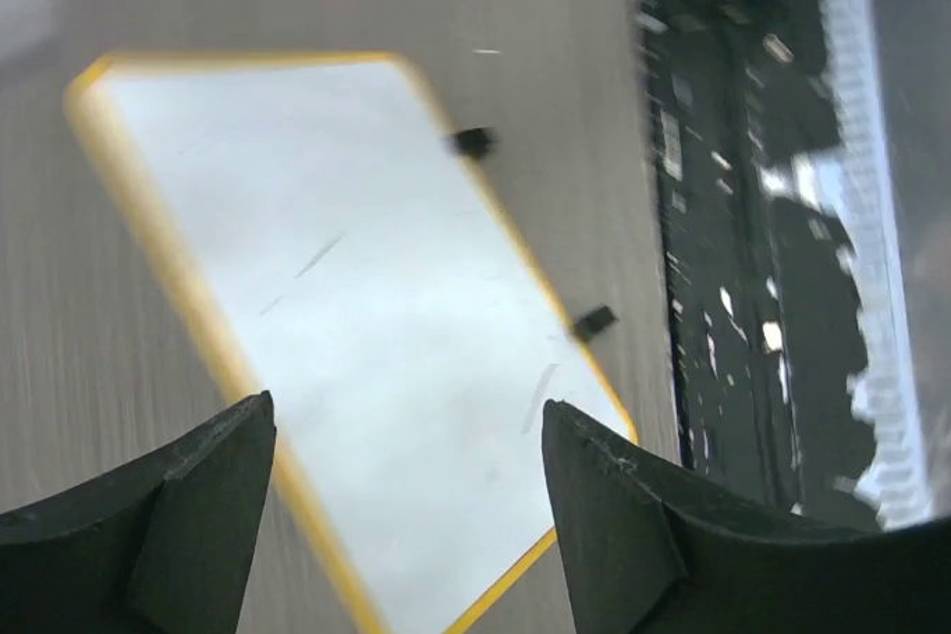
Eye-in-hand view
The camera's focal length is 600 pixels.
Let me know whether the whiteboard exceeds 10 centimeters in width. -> Yes.
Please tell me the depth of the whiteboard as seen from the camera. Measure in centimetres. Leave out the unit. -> 31
